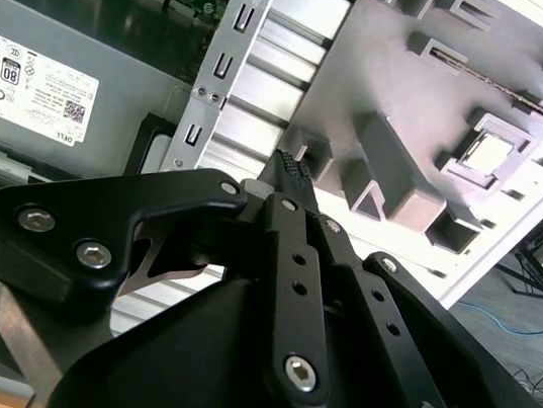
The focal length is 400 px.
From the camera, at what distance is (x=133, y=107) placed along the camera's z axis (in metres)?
0.203

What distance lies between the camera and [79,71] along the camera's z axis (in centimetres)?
19.4

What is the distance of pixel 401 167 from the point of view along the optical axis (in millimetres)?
276

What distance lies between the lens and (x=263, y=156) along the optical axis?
39.2 cm

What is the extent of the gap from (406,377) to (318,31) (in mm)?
313

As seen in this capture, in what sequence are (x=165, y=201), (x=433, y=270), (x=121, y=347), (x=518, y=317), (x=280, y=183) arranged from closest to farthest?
(x=121, y=347) < (x=165, y=201) < (x=280, y=183) < (x=433, y=270) < (x=518, y=317)

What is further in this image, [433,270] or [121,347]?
[433,270]

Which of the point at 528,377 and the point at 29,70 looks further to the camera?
the point at 528,377

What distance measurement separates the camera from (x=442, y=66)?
0.340 m

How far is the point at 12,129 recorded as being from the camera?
0.686 ft

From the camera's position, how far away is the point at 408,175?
0.260 metres

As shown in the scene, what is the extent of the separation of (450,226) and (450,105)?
12.7cm

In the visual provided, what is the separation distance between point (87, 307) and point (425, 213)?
223 millimetres

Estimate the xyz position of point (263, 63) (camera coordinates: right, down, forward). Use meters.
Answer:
(-0.007, -0.122, 0.345)

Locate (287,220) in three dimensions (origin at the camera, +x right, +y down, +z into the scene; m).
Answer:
(0.004, 0.005, 0.112)

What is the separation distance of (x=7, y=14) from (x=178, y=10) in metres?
0.160

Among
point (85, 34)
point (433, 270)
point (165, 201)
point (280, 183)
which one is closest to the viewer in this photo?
point (165, 201)

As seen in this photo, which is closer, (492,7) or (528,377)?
(492,7)

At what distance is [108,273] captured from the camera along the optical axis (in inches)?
2.78

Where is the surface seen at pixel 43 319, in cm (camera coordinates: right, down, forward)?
(-4.0, 2.0, 6.9)

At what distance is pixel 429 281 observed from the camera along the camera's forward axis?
0.478 m

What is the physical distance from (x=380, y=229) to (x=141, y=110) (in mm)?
308

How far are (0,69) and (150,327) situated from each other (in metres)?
0.191
